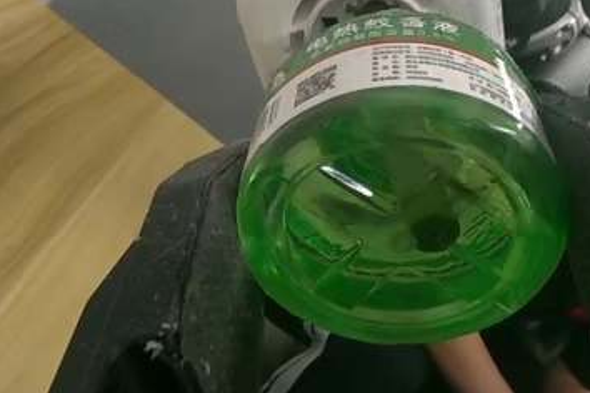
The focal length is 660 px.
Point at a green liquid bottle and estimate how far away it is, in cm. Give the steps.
Position in the image: (400, 212)
Edge pixels: (338, 25), (445, 338)
Size in pixels = sqrt((445 - 338)^2 + (338 - 25)^2) = 331 px
Physical size ≈ 4.8 cm
Depth = focal length * physical size / size in pixels = 660 * 4.8 / 331 = 9.6 cm
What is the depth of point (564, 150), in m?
0.086
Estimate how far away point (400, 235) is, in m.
0.090
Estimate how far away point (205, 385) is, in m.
0.063
